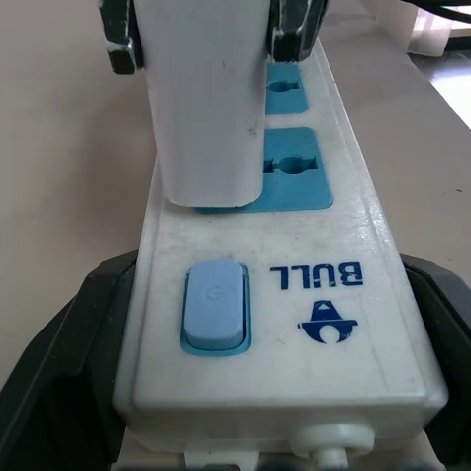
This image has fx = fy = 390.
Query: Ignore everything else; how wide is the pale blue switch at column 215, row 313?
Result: approx. 1.1 cm
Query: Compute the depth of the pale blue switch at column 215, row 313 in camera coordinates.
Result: approx. 7.0 cm
